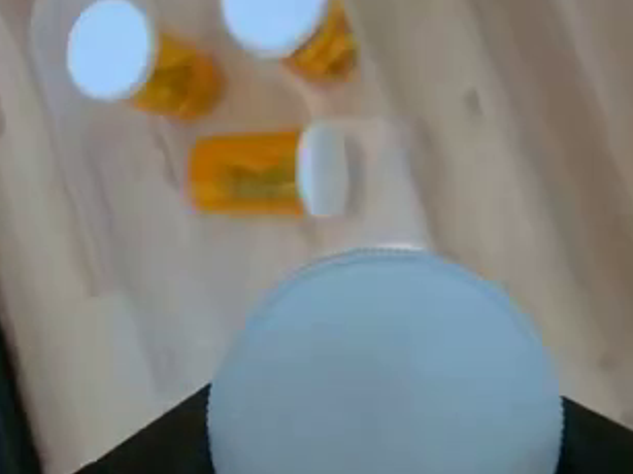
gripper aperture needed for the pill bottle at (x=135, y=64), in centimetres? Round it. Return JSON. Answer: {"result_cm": 4}
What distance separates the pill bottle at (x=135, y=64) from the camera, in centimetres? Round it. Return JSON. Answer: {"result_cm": 29}
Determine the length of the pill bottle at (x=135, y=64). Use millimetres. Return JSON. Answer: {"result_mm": 76}
